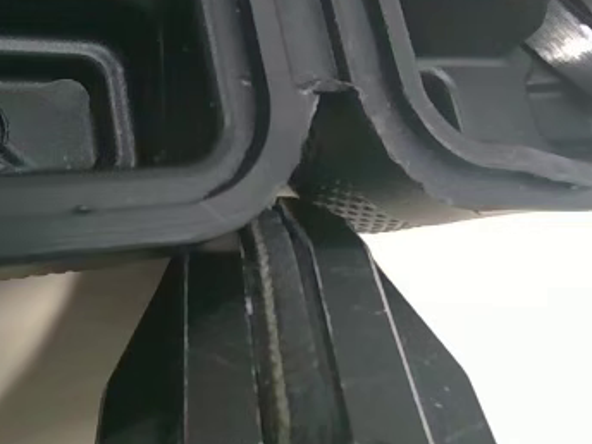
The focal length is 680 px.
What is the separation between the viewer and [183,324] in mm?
66

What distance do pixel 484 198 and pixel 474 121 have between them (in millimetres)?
30

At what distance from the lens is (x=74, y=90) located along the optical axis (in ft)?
0.264

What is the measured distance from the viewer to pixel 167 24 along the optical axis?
3.04 inches

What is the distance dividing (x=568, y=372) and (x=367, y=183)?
0.231ft

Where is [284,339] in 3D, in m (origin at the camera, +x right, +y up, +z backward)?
(-0.001, -0.011, -0.066)

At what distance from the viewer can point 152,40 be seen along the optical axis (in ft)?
0.260

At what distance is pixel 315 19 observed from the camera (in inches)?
3.07

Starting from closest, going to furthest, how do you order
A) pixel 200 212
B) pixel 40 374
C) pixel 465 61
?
pixel 200 212 → pixel 40 374 → pixel 465 61

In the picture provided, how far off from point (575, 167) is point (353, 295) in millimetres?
37

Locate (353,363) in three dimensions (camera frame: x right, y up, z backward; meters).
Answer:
(0.005, -0.013, -0.064)

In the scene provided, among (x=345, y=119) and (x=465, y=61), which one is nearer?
(x=345, y=119)

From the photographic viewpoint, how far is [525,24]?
0.370ft

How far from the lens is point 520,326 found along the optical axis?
0.416ft

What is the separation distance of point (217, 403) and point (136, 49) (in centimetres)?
4.4

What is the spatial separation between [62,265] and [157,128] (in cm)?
2.3

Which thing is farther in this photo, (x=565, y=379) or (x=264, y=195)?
(x=565, y=379)

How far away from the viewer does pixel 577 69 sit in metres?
0.123

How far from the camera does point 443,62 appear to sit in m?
0.108

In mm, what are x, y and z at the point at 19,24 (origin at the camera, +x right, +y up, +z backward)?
(-32, 23, -75)

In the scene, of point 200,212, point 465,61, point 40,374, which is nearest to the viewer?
point 200,212

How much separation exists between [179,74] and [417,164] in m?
0.028

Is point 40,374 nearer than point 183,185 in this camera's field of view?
No
